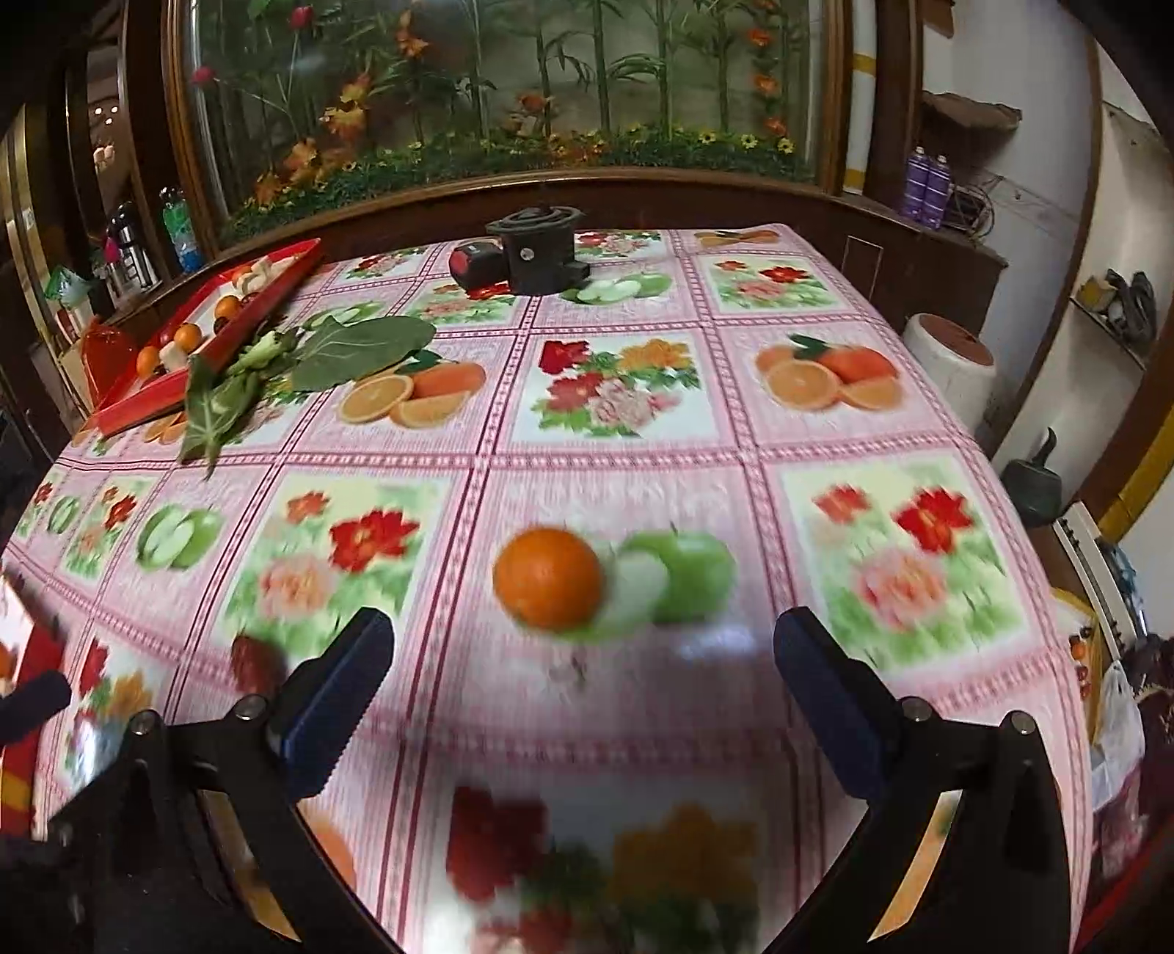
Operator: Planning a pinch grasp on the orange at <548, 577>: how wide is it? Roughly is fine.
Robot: In reality, the orange at <548, 577> is 3cm wide.
